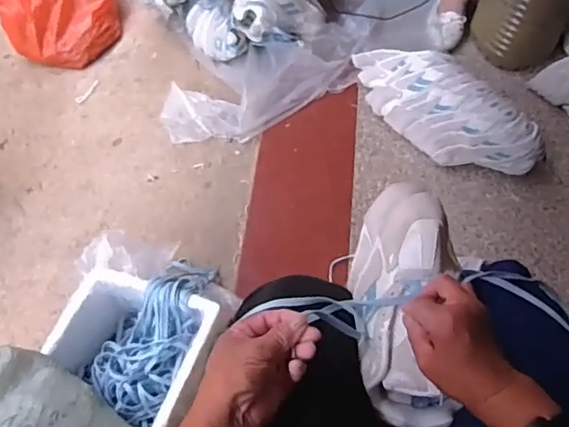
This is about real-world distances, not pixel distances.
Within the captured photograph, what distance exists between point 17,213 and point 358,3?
0.979m

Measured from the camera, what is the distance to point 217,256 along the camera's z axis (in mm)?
1084

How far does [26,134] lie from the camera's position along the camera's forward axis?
1326mm

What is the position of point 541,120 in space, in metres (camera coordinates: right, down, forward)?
(0.600, -0.218, 1.218)

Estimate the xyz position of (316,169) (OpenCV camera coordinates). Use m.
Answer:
(0.072, -0.096, 1.166)

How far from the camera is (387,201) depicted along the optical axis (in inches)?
23.54

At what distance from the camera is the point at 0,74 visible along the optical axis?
4.762ft

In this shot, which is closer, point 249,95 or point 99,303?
point 99,303

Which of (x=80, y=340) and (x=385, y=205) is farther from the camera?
(x=80, y=340)

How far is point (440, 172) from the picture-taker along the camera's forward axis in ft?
3.711

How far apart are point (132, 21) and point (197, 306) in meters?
0.980

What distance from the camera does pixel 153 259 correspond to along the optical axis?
0.960 m

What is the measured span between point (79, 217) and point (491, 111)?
2.897 feet

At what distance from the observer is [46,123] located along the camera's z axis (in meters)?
1.331

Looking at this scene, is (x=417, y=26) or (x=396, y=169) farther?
(x=417, y=26)

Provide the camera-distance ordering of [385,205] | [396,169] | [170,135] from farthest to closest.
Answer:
1. [170,135]
2. [396,169]
3. [385,205]

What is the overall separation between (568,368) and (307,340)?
0.297 meters

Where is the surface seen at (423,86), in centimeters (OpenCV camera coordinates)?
(29.2, -26.5, 111.0)

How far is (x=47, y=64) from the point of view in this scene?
1.412 m

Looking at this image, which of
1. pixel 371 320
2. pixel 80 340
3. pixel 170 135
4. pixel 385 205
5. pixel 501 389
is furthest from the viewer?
pixel 170 135

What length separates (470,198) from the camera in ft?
3.639

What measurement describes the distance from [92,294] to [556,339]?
71.0cm

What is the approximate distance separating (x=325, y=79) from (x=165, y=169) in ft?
1.384
